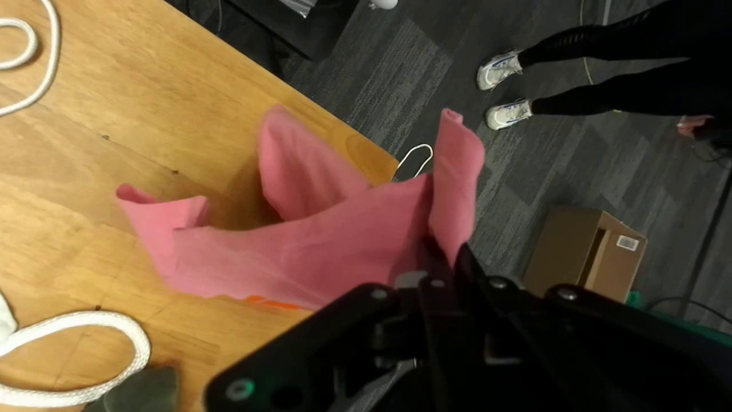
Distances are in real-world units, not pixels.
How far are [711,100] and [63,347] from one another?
1353 mm

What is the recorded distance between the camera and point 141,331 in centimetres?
43.8

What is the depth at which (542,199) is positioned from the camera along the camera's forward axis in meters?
1.89

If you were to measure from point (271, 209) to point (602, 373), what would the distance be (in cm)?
43.1

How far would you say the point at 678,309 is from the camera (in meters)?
2.62

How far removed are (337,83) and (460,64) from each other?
0.50m

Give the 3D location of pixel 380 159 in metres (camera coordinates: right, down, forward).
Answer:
(0.017, -0.062, 0.531)

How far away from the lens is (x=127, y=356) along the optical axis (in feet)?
1.45

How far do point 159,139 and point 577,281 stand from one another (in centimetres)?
183.1

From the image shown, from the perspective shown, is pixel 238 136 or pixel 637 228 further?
pixel 637 228

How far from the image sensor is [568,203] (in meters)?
1.97

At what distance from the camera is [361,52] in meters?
1.40

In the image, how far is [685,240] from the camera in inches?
97.99

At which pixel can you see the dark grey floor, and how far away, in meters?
[395, 75], 1.462 meters

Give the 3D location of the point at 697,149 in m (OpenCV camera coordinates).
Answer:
(1.912, -0.347, 2.434)

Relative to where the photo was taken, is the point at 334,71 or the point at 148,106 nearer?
the point at 148,106

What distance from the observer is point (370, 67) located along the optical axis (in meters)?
1.42

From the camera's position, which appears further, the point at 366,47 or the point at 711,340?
the point at 366,47
